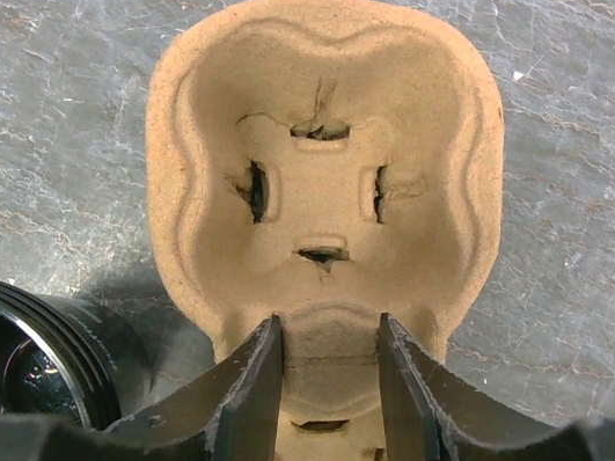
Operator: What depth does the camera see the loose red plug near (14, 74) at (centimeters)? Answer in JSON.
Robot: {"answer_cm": null}
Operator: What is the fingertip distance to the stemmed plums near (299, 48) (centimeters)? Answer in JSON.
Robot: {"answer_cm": null}
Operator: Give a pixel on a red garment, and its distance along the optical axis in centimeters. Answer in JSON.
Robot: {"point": null, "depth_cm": null}
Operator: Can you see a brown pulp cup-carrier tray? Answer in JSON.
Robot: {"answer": true}
